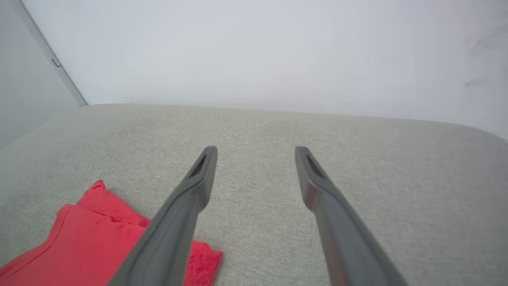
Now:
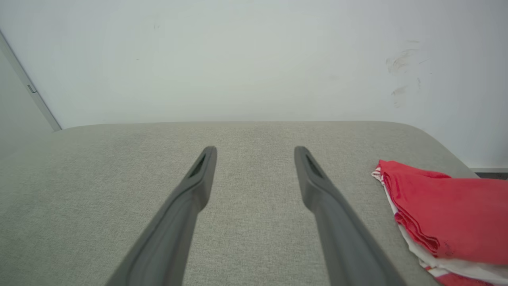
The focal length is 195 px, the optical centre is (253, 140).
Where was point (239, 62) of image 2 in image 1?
[268, 36]
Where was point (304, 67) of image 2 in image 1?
[350, 44]
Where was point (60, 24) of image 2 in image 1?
out of view
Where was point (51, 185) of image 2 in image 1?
[49, 177]
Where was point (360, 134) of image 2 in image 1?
[421, 143]
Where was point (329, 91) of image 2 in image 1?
[379, 77]
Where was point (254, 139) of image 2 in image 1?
[277, 139]
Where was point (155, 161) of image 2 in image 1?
[157, 159]
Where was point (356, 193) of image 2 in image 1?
[415, 244]
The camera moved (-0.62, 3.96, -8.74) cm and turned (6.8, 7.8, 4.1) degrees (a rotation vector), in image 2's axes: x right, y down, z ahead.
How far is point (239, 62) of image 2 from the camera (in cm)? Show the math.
Match in image 1: (268, 36)
Lens distortion: small
Without the rotation = (268, 36) rotated by (-6.8, -7.8, -4.1) degrees = (235, 64)
Disparity in x = 235 − 239 = -4 px, too small to triangulate
Depth ≈ 63.2 cm
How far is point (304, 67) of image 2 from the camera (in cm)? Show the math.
Match in image 1: (350, 44)
Lens distortion: small
Without the rotation = (350, 44) rotated by (-6.8, -7.8, -4.1) degrees = (310, 70)
Disparity in x = 310 − 304 = 6 px, too small to triangulate
Depth ≈ 61.2 cm
